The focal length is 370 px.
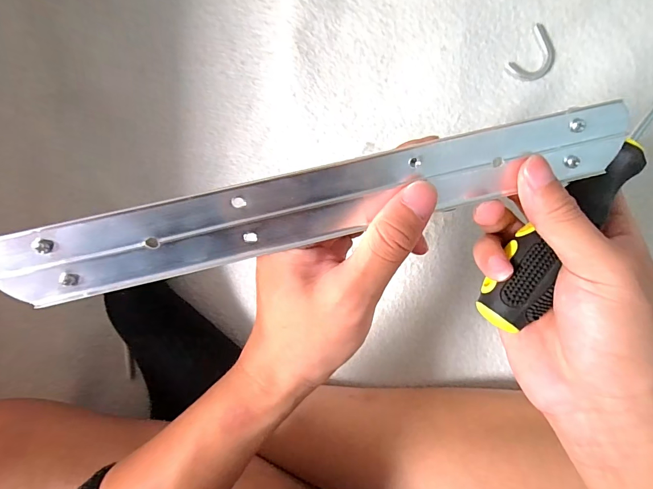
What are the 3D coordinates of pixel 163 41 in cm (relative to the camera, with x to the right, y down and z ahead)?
(-15.5, -19.5, 36.1)

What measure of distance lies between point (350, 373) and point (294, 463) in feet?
0.273

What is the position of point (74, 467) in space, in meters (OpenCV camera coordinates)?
(-0.158, 0.142, 0.242)

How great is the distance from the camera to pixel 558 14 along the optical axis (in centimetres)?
30.3

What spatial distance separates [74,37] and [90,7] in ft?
0.110

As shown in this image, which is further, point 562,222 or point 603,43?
point 603,43

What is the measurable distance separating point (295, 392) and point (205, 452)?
4.9 cm

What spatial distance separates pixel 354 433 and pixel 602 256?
215 millimetres

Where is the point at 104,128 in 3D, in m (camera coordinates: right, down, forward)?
(-0.211, -0.112, 0.365)

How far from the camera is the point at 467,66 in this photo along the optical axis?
0.311 meters

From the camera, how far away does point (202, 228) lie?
15.4 centimetres

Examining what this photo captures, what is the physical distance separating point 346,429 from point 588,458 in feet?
0.549

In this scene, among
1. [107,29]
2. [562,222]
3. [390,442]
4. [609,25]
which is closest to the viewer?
[562,222]

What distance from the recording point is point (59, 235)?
0.488 ft

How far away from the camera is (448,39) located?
31.4 cm

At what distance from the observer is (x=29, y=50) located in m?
0.363

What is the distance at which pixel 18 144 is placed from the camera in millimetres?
354

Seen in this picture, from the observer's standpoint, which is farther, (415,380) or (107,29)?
(107,29)

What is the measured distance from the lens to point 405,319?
1.038 ft

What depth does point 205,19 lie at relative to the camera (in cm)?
35.1

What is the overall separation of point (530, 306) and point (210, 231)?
0.147m

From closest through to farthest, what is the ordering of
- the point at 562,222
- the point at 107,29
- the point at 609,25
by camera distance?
the point at 562,222
the point at 609,25
the point at 107,29
